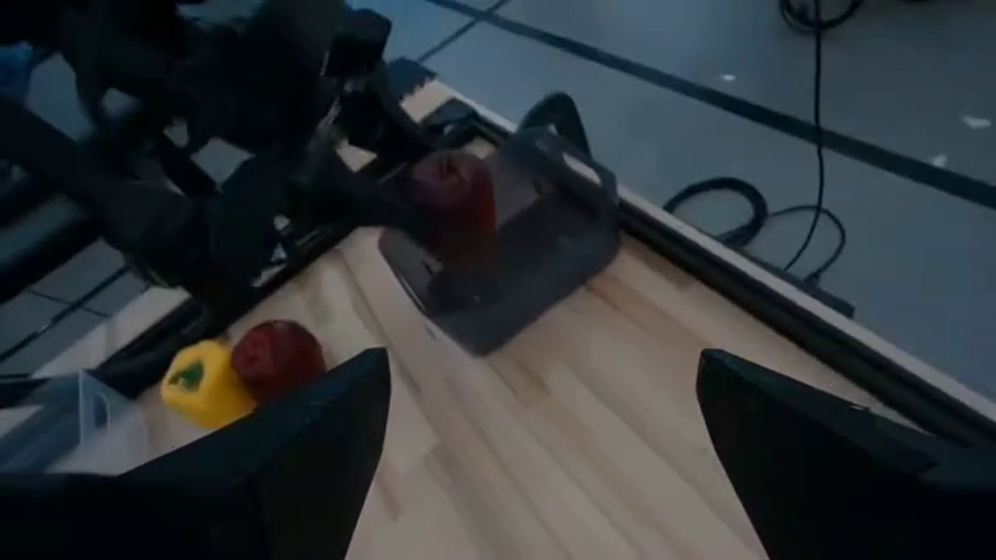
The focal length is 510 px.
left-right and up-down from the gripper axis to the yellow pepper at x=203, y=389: left by 28.0 centimeters; down by 19.2 centimeters
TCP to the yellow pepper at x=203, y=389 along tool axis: 29.3 centimeters
